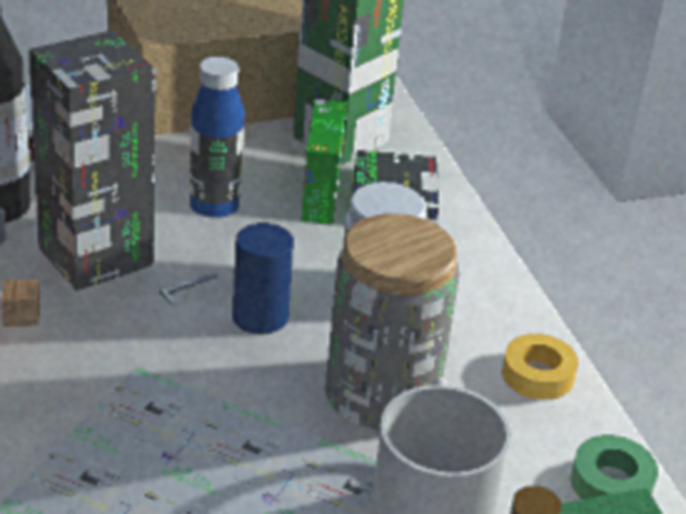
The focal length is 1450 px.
the mug at (430,502) camera distance ... 93.5 cm
the cube at (21,303) vs the spot at pixel (185,3) nearer ... The cube at (21,303)
the spot at pixel (442,333) depth (from camera) ... 103.5 cm
the spot at pixel (427,245) vs the spot at pixel (223,210) farther ... The spot at pixel (223,210)
the spot at pixel (457,512) depth from viewpoint ... 94.1 cm
estimated depth of the spot at pixel (175,477) ... 102.4 cm
